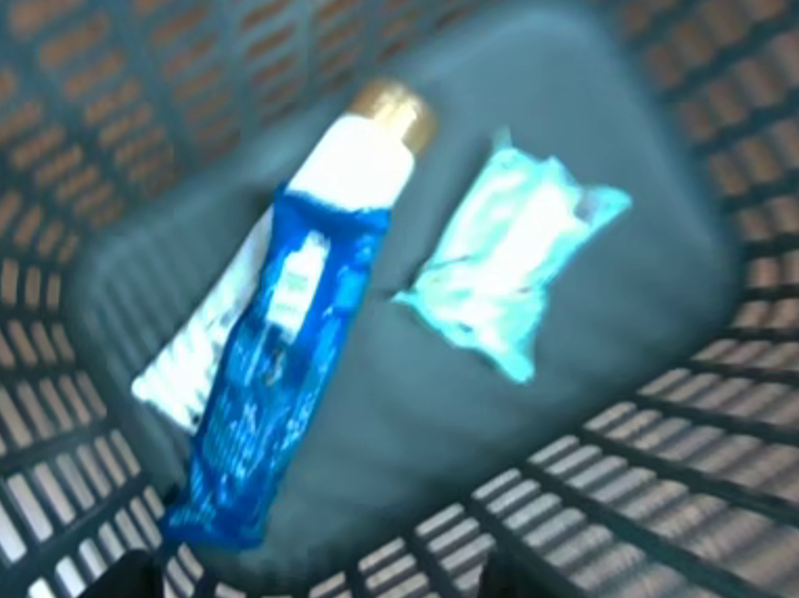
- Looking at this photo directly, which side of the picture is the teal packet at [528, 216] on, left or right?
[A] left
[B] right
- B
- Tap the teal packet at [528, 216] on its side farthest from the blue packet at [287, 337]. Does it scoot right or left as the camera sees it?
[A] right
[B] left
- B
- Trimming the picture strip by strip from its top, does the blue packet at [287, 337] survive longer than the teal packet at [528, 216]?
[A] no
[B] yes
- B
